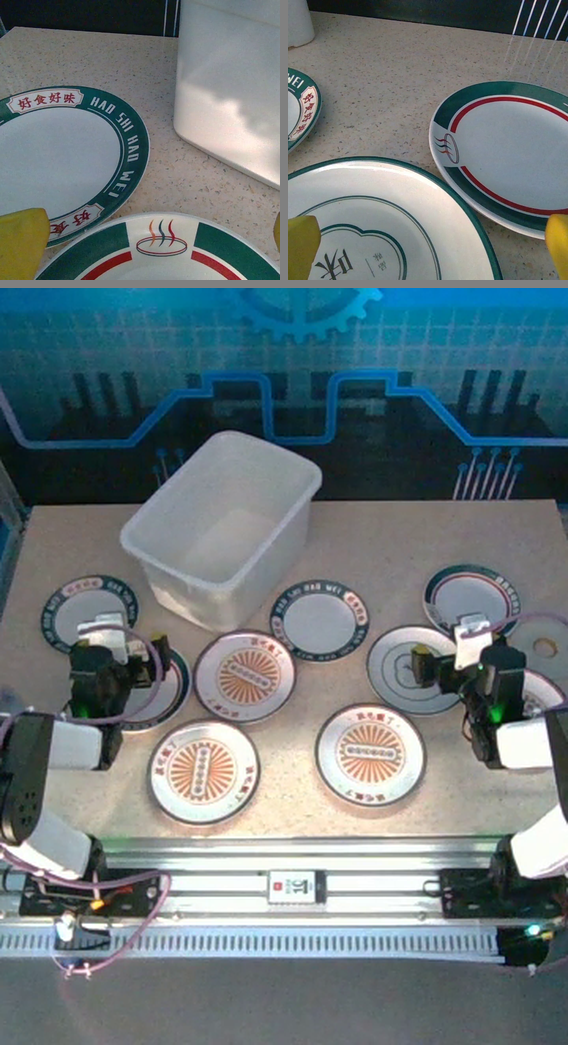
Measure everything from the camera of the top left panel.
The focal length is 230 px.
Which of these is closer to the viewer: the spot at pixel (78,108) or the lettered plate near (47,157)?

The lettered plate near (47,157).

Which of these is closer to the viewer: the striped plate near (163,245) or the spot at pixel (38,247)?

The spot at pixel (38,247).

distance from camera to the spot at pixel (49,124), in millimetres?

Approximately 240 mm.

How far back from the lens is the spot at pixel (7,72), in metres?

Approximately 0.323 m.

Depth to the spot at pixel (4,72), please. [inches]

Approximately 12.8 in.

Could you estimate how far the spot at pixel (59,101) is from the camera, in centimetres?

Approximately 26.1 cm.

